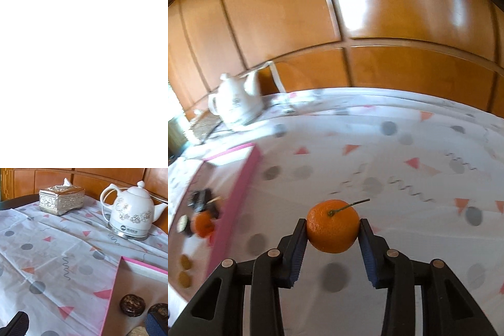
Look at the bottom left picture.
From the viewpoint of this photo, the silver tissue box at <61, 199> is 19.1 inches away.
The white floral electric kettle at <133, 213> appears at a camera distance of 15.5 inches.
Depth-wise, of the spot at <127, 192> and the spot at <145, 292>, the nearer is the spot at <145, 292>.
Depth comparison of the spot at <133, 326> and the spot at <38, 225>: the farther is the spot at <38, 225>.
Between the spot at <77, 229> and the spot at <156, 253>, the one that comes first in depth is the spot at <156, 253>.
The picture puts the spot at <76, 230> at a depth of 17.0 inches.
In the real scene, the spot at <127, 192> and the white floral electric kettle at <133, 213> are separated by 2.9 inches, point to point.
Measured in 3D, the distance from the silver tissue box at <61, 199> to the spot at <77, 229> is 5.9 inches.
